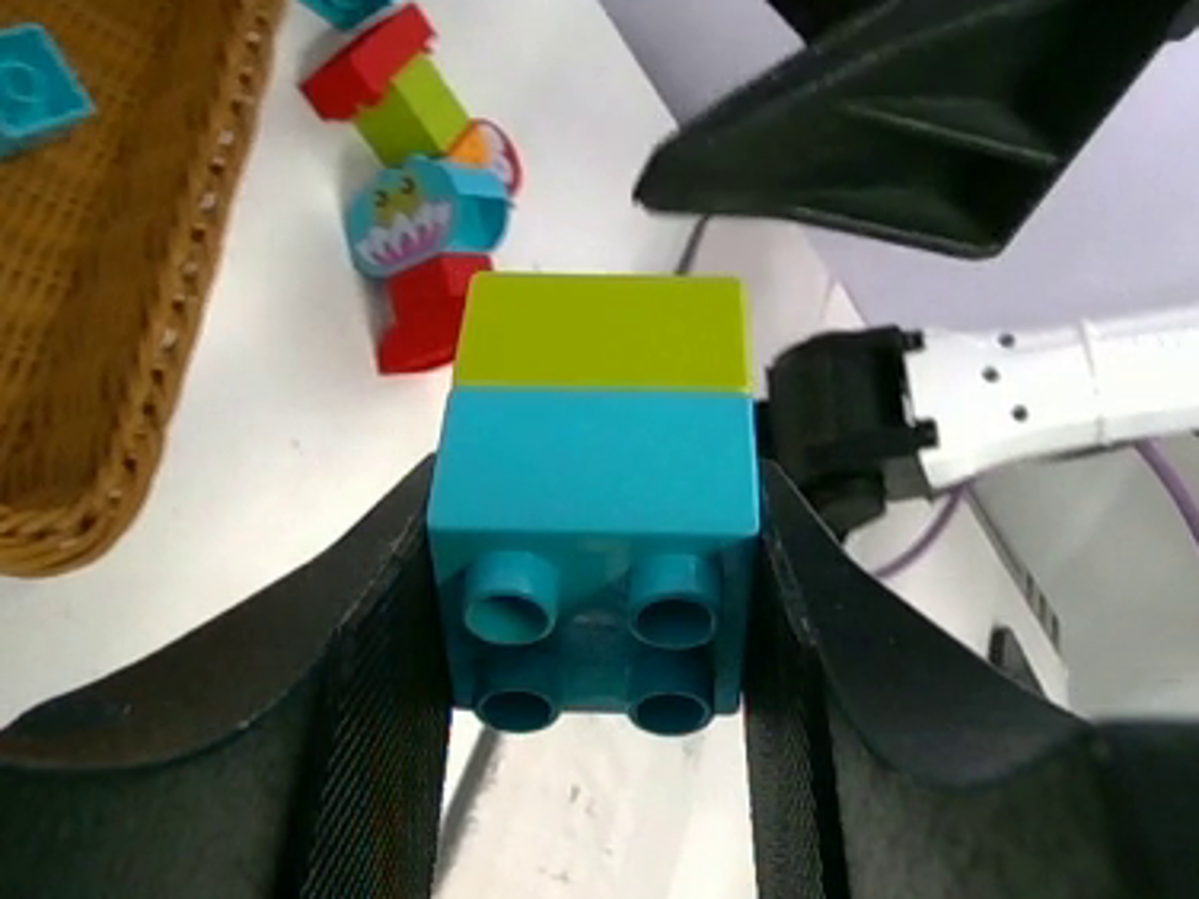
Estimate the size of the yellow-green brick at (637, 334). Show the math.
Physical size ≈ 3.1 cm
Edge pixels: (465, 330), (748, 337)
Size in the image = √((748 - 465)² + (337 - 330)²) = 283 px
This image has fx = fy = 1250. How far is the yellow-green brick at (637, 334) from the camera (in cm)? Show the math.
Depth = focal length · physical size / size in the image = 1250 · 3.1 / 283 = 13.7 cm
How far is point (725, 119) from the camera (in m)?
0.196
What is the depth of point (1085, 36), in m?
0.214
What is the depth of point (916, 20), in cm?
20.1
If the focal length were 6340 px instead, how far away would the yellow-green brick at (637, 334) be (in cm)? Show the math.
Depth = focal length · physical size / size in the image = 6340 · 3.1 / 283 = 69.4 cm
